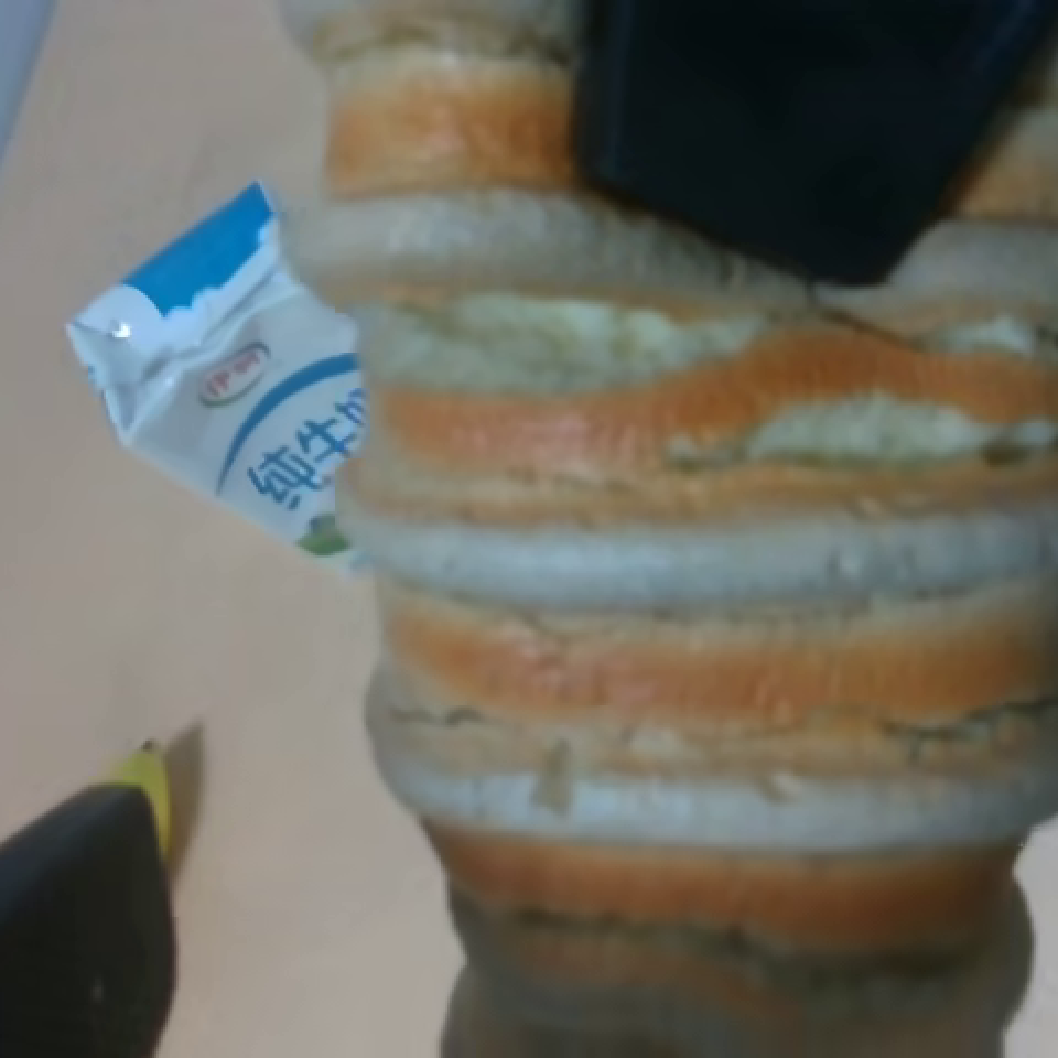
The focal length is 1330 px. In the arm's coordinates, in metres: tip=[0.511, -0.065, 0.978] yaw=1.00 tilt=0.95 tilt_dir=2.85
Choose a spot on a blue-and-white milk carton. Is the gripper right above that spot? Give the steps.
Blue-and-white milk carton: at (236, 386)
Spot straight below the gripper: (701, 863)
Gap right in the image: about -0.164 m
Gap up in the image: about 0.167 m
Image right, in the arm's axes = (cos(yaw), sin(yaw)) = (cos(1.00), sin(1.00)) = (0.540, 0.841)
Image up, in the arm's axes = (-sin(yaw), cos(yaw)) = (-0.841, 0.540)
Move = gap right * image right + gap up * image up = -0.164 * (0.540, 0.841) + 0.167 * (-0.841, 0.540) = (-0.229, -0.048) m
Goal = tip + move = (0.511, -0.065) + (-0.229, -0.048) = (0.282, -0.113) m
Length of the move = sqrt((-0.229)^2 + (-0.048)^2) = 0.234 m
Lined up (within 0.02 m)? 0.234 >= 0.02, so no
